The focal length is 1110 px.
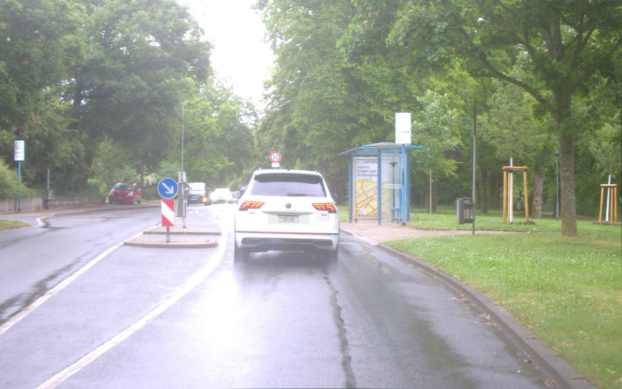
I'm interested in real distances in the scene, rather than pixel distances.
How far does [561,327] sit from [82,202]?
5635 centimetres

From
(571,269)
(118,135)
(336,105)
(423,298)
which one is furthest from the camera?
(118,135)

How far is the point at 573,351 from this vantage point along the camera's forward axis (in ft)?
30.4

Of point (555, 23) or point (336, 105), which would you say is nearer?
point (555, 23)

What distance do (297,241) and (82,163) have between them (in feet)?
147

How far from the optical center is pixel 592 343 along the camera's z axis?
9.67m

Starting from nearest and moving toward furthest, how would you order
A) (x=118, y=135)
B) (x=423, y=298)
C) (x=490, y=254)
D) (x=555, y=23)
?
(x=423, y=298)
(x=490, y=254)
(x=555, y=23)
(x=118, y=135)

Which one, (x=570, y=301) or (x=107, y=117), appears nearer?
(x=570, y=301)

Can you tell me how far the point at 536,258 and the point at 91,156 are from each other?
46470 millimetres

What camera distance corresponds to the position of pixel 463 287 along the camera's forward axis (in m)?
15.3

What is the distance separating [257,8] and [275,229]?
2071 inches

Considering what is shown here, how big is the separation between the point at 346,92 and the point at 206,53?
81.0 feet

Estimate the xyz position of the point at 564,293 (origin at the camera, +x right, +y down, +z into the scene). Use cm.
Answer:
(318, 127, 1378)

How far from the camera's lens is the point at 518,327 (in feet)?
36.0

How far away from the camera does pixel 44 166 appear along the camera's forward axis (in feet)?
179

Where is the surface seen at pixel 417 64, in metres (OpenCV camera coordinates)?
(2.59, -2.97, 26.46)

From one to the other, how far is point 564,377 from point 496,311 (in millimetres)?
4038

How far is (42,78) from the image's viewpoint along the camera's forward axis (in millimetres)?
30782

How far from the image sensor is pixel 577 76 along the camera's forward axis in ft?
75.6

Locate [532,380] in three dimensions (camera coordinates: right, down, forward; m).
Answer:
(1.75, 1.48, 8.70)

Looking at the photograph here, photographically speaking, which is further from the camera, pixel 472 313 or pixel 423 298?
pixel 423 298

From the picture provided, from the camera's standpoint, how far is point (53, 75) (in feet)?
102

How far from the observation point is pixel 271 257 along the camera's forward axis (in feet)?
59.4
